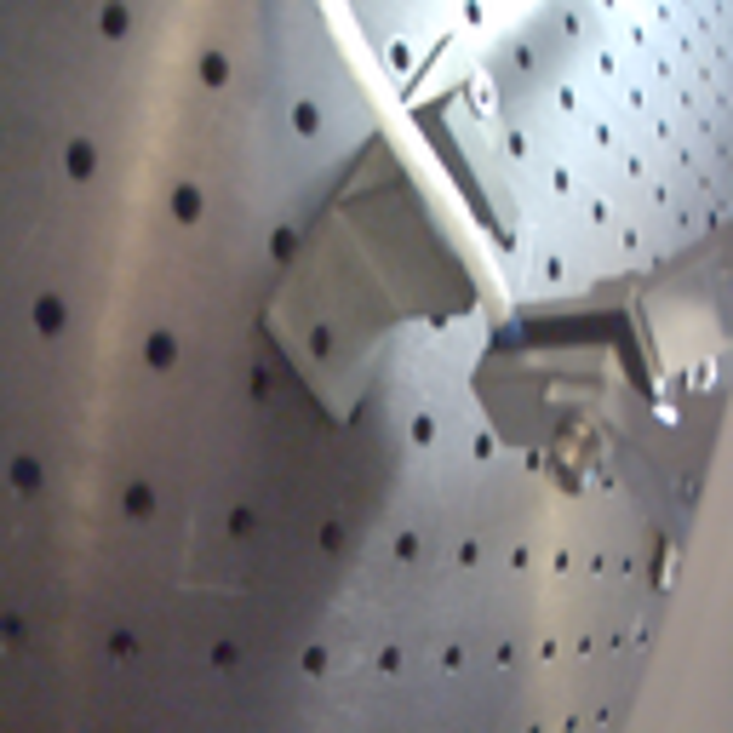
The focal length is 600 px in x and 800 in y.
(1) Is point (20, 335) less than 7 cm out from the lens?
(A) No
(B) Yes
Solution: (A)
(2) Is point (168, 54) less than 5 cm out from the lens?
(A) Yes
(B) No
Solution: (B)
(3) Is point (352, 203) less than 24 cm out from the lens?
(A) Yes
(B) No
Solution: (A)
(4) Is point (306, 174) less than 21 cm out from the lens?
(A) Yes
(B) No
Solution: (A)
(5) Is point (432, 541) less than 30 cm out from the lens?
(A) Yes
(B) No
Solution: (A)
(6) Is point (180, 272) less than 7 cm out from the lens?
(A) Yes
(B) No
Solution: (B)
